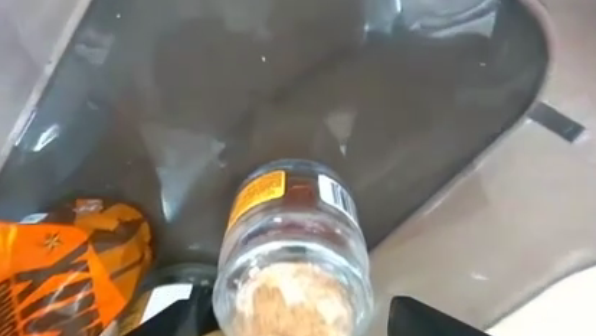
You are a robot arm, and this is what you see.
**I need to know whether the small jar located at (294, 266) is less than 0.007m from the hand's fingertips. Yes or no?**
No.

